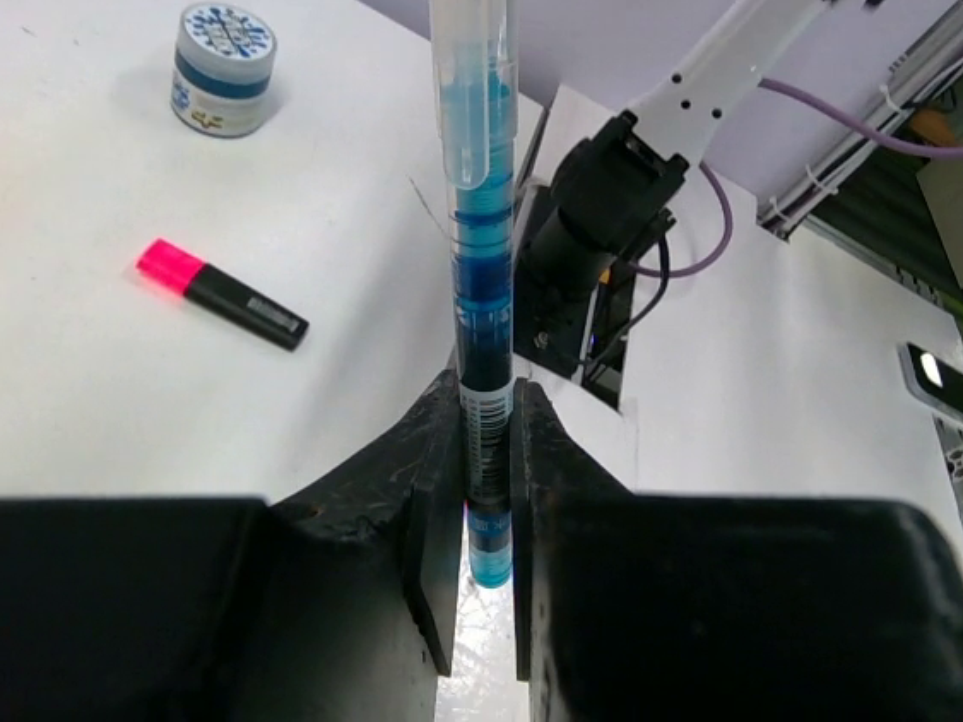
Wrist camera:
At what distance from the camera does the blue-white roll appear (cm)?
I'd say 45.2 cm.

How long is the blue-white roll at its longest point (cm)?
Approximately 9.2 cm.

